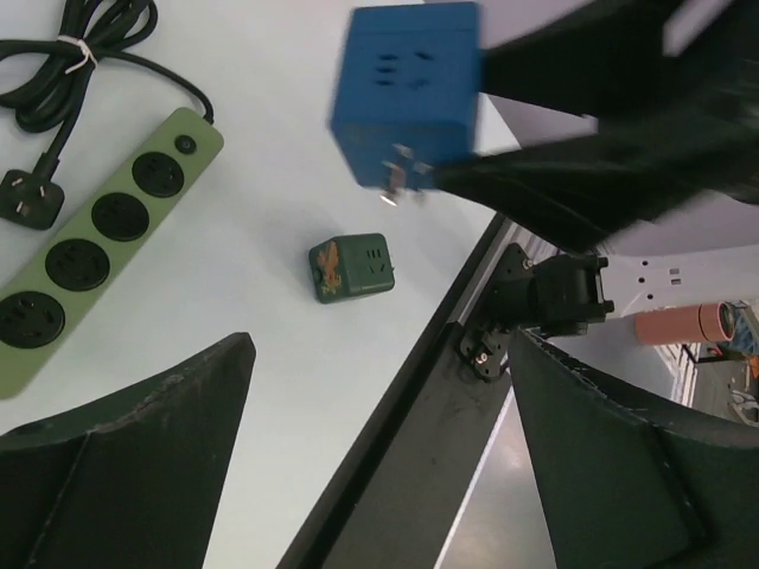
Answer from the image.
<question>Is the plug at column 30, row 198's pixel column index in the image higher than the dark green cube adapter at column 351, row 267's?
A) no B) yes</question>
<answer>A)</answer>
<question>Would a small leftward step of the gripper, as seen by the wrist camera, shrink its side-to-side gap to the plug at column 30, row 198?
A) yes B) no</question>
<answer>A)</answer>
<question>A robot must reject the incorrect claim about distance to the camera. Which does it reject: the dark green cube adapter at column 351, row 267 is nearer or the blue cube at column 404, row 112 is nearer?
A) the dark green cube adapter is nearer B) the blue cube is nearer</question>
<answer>A)</answer>
